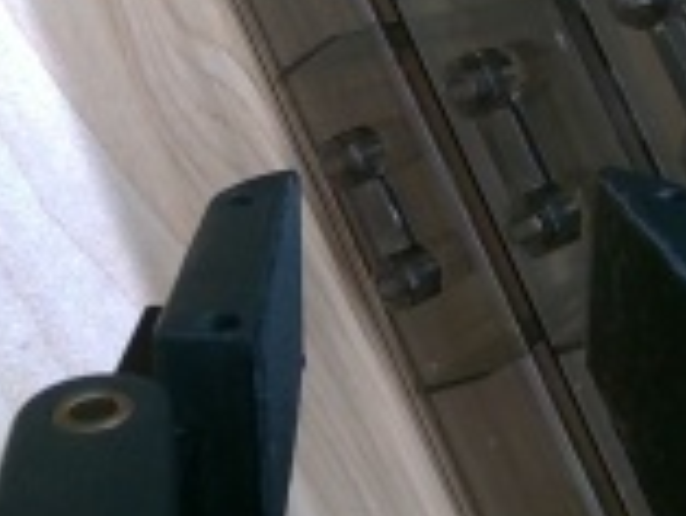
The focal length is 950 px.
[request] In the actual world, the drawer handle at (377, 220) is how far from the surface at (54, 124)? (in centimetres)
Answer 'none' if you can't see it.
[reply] 6.1 cm.
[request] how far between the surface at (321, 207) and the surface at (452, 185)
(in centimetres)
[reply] 3.5 cm.
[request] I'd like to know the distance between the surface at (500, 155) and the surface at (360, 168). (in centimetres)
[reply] 2.9 cm.
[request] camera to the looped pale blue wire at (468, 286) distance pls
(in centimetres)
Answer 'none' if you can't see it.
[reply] none
